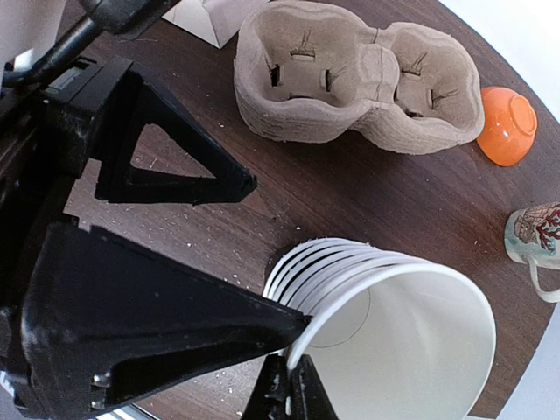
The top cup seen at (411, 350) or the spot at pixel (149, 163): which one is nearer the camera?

top cup seen at (411, 350)

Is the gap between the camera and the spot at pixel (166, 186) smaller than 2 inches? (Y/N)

N.

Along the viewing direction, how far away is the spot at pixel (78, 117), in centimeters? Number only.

6

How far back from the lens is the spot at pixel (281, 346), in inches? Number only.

3

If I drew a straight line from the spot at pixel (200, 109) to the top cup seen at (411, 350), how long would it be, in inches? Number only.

11

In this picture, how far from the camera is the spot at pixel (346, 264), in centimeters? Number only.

12

